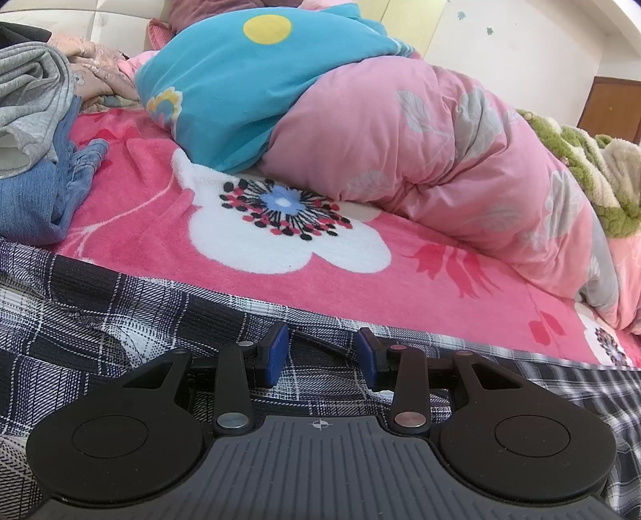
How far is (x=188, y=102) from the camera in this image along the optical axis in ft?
0.884

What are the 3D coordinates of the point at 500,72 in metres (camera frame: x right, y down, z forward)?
(1.463, -1.570, 1.777)

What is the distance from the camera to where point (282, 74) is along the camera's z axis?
0.271m

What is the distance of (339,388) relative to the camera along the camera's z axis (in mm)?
142

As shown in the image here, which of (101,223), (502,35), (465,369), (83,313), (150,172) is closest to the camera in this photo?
(465,369)

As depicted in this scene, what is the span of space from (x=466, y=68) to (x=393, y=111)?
2.342 meters

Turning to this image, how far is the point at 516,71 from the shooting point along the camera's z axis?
5.692 feet

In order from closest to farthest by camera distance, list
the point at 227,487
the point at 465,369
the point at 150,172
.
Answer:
1. the point at 227,487
2. the point at 465,369
3. the point at 150,172

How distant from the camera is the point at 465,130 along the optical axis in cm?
31.4

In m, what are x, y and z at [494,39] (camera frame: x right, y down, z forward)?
(1.405, -1.835, 1.631)

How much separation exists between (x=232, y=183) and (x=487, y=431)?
11.38 inches

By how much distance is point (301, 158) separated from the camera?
0.294 meters

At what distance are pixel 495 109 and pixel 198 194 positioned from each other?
37.5 centimetres

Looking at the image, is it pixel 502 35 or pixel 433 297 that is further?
pixel 502 35

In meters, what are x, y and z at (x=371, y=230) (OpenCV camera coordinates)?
(0.053, -0.036, 0.324)

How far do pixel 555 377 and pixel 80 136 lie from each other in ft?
1.988

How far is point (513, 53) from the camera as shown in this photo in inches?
65.17

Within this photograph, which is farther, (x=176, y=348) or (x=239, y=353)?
(x=176, y=348)

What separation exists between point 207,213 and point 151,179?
73mm

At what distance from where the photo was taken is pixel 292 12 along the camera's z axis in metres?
0.285

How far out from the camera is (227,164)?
0.949ft

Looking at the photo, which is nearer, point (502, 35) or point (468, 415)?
point (468, 415)

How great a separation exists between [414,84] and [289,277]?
0.266 metres
